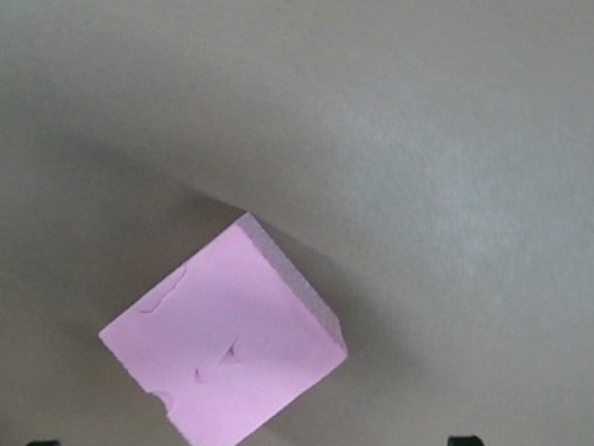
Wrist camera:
What's the camera's distance to the point at (584, 164) in cm? Digits only. 26.8
In this picture, how far from the camera is the tilted pink block at pixel (224, 337) in cm? Digits only. 21.6
Say the depth of the point at (251, 191). Report lengths in cm. Digits only. 27.5
